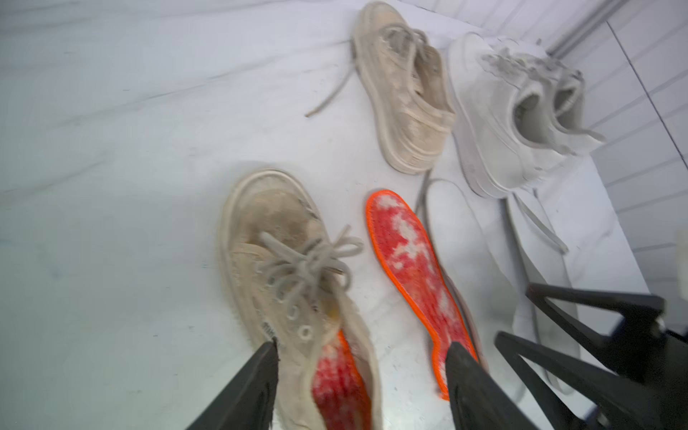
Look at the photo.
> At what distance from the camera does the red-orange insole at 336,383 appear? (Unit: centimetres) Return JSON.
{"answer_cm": 19.7}
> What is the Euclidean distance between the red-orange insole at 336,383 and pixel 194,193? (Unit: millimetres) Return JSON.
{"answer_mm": 206}
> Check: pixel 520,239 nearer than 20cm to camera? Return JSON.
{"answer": false}
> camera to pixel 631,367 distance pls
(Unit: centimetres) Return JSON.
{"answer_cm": 17.8}
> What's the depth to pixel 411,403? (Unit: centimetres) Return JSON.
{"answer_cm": 24.4}
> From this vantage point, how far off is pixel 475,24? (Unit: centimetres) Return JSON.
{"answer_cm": 53.7}
